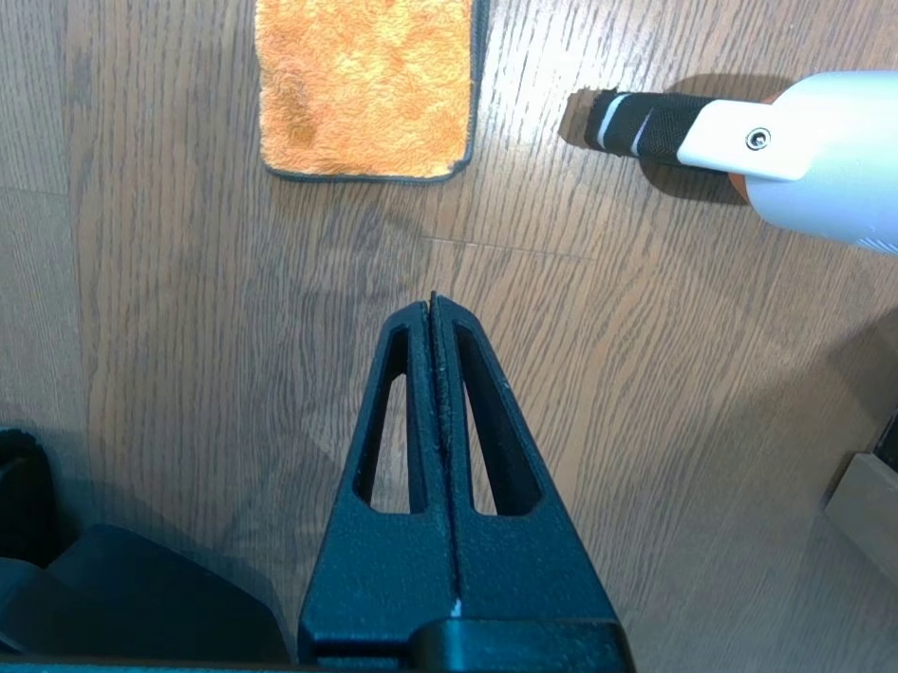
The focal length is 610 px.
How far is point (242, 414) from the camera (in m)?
0.489
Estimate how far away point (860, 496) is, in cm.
46.7
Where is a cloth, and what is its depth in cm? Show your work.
Pixel: (365, 84)
Opposite edges: (260, 91), (478, 91)
Span in the image = 478 − 260 = 218 px
Physical span ≈ 14.1 cm
Distance = focal length × physical span ÷ span in the image = 610 × 14.1 ÷ 218 = 39.5 cm
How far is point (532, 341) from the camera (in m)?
0.456
